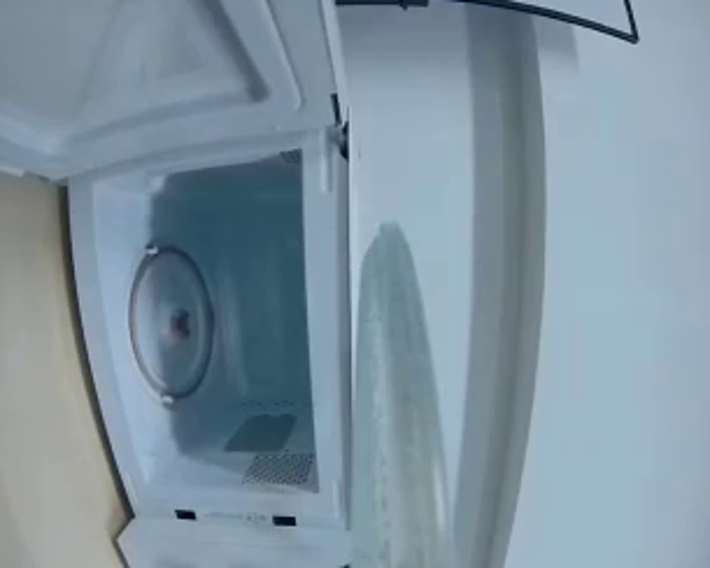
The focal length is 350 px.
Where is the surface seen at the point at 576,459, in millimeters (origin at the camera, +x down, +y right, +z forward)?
(483, 664, 831)

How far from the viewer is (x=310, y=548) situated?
0.25 metres

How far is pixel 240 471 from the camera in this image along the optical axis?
1.021 ft

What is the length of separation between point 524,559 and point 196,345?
116.6cm

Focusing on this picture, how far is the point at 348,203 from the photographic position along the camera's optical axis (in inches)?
10.12

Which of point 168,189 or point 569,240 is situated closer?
point 168,189

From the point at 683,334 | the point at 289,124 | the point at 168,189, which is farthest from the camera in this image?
the point at 683,334

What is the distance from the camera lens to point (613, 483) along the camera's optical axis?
2.691 feet

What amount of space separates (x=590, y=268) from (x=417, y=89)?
0.71 m

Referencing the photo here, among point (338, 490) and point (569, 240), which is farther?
point (569, 240)

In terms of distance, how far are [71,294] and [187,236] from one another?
0.561 ft

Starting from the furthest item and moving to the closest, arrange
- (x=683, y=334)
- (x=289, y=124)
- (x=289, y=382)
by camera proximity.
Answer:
(x=683, y=334) > (x=289, y=382) > (x=289, y=124)

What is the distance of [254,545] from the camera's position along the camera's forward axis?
9.81 inches

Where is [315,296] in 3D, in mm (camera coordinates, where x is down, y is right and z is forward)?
(9, -29, 260)

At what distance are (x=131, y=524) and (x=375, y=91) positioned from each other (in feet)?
3.79

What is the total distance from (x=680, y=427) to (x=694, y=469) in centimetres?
21.8

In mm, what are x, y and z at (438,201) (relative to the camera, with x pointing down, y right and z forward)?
(-241, 234, 1021)

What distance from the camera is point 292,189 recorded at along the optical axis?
0.49 metres

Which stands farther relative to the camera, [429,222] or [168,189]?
[429,222]

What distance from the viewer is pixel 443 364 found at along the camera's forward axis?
3.247 ft

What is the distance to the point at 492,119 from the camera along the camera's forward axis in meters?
1.03

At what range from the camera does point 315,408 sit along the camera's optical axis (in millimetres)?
265

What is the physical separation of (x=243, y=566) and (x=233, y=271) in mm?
394
